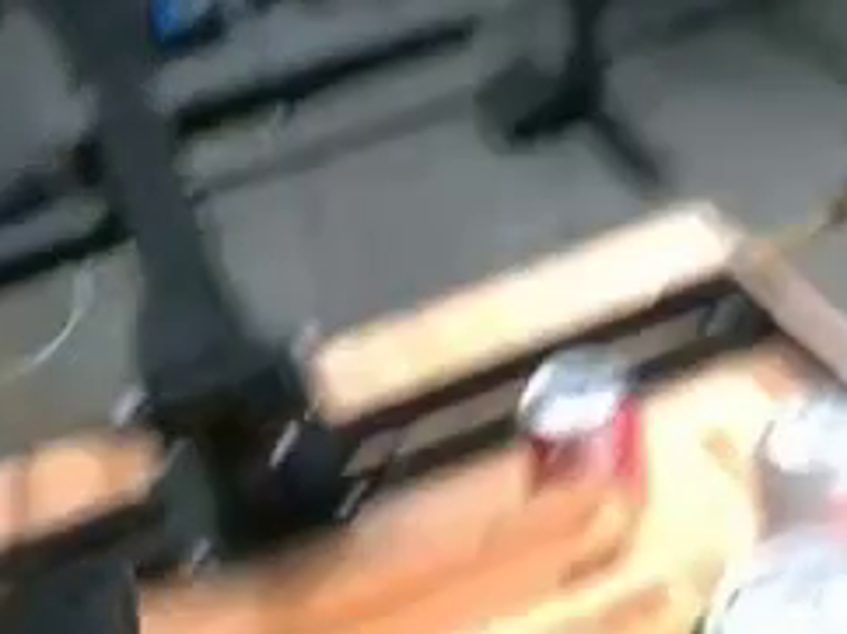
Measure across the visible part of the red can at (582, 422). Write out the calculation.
Physical span ≈ 6.2 cm
Edges: (519, 422), (638, 422)
Span in pixels = 638 − 519 = 119 px
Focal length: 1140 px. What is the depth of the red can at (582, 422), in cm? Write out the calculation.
Distance = focal length × physical span ÷ span in pixels = 1140 × 6.2 ÷ 119 = 59.4 cm
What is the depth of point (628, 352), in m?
0.802
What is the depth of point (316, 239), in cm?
269.5
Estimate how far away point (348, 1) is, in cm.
105.4
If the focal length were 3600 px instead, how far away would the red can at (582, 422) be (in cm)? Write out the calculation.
Distance = focal length × physical span ÷ span in pixels = 3600 × 6.2 ÷ 119 = 187.6 cm
